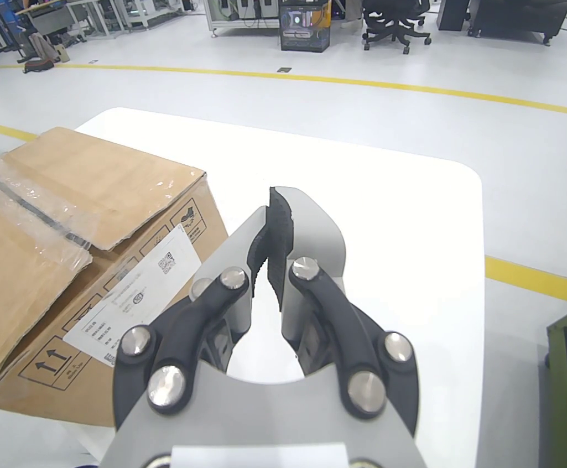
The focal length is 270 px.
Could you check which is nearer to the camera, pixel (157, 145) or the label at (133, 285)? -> The label at (133, 285) is the nearer one.
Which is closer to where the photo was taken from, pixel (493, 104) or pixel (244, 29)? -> It looks like pixel (493, 104) is nearer.
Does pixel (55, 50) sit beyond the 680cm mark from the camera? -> no
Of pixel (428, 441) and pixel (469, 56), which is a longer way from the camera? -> My answer is pixel (469, 56).
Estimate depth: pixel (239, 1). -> The depth is 261cm.
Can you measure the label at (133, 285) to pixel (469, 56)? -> roughly 307cm
